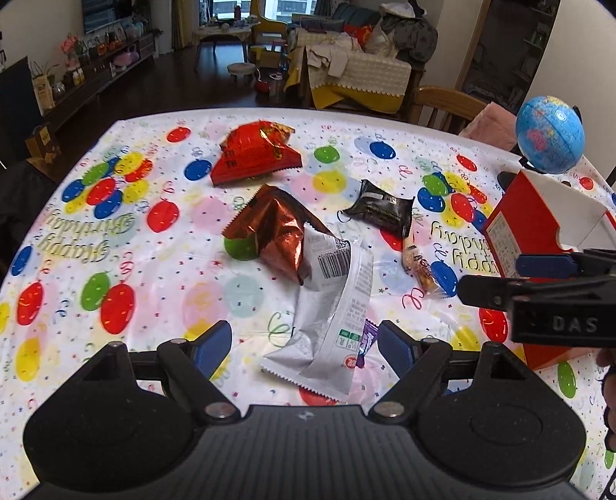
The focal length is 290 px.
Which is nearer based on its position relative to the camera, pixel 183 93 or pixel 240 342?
pixel 240 342

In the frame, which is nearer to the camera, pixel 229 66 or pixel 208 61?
pixel 229 66

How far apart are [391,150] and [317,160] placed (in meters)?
0.134

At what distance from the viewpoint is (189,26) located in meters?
3.040

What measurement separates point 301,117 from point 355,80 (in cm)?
149.4

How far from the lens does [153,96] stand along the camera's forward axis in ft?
6.781

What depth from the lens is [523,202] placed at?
25.5cm

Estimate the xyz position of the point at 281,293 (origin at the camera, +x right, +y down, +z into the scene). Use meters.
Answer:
(-0.021, 0.032, 0.248)

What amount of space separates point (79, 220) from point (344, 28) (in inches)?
108.86

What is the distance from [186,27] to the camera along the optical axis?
118.60 inches

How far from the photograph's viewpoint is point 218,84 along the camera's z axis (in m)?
2.282

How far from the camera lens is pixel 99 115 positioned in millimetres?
1829

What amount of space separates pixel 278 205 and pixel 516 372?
204 millimetres

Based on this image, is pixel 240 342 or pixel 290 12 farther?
pixel 290 12

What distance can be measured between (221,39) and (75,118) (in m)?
1.748

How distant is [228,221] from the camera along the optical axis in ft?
0.959

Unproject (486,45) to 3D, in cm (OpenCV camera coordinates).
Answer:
(269.9, -313.3, 274.4)

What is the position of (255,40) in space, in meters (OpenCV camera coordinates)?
(-0.714, -3.102, 3.251)

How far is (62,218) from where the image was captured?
26.7cm

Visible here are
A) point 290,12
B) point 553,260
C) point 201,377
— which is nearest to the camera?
point 201,377

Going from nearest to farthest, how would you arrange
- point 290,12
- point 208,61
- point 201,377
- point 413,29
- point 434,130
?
point 201,377 < point 434,130 < point 413,29 < point 208,61 < point 290,12

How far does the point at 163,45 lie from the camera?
9.807 ft

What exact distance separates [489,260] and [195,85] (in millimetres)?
2828
